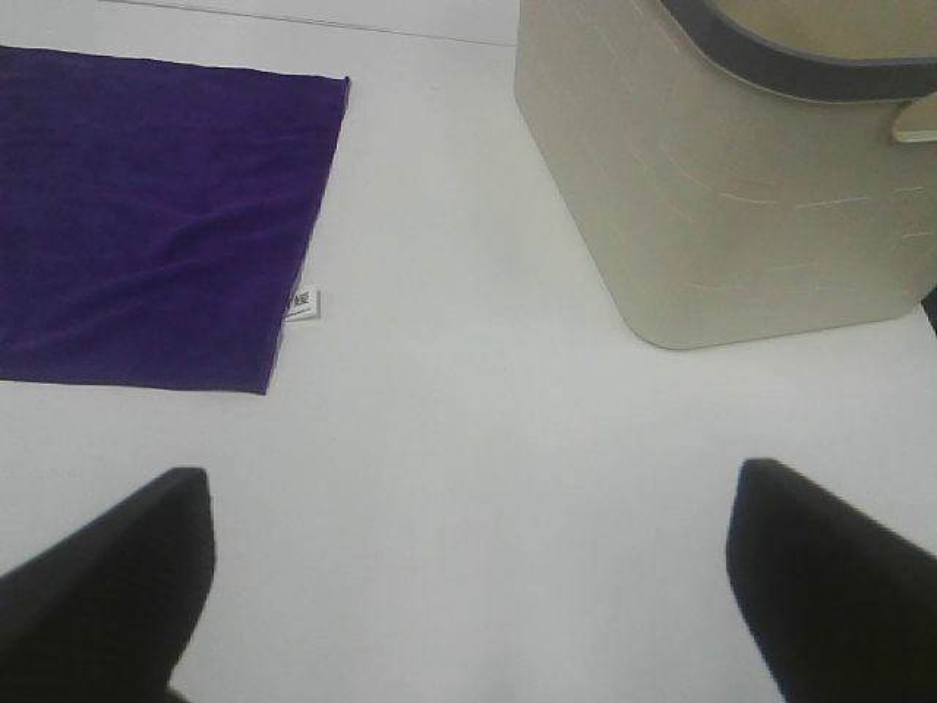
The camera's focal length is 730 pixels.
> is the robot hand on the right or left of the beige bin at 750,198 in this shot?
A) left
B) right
A
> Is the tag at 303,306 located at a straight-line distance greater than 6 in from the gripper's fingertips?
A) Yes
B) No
A
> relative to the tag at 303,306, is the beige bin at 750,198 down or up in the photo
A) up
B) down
A
